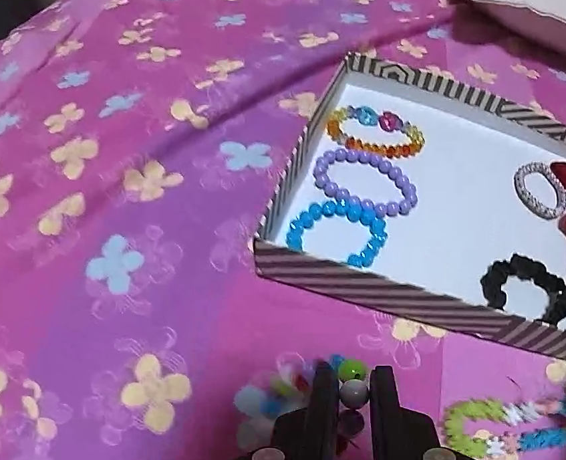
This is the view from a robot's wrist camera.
<question>Is the separation between the spot at [266, 144] and the camera under 0.22 m?</question>
<answer>no</answer>
<question>how far the spot at [292, 192] from the spot at [264, 319]</question>
<answer>roughly 0.091 m</answer>
<question>Which of the spot at [459, 239] and the spot at [264, 319] is the camera farther from?</question>
<answer>the spot at [459, 239]</answer>
<question>what's the real distance the spot at [152, 279] to the spot at [381, 269]</question>
<answer>roughly 0.142 m</answer>
<question>What's the range from the camera to the spot at [203, 233]?</question>
<answer>roughly 0.264 m</answer>
<question>How far away does the spot at [152, 279] sit from the point where this was shot?</question>
<answer>roughly 0.243 m</answer>
